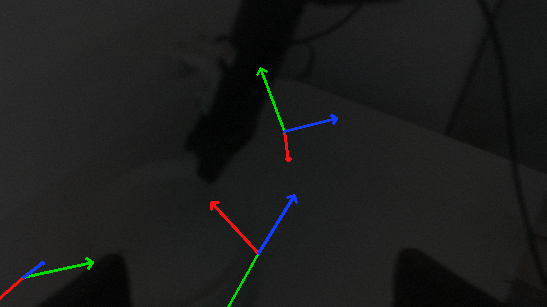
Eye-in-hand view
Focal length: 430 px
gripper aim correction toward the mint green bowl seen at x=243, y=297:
1 cm to the left; 27 cm down
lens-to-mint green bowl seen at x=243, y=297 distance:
54 cm
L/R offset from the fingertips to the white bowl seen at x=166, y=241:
10 cm to the left
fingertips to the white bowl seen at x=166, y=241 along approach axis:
33 cm
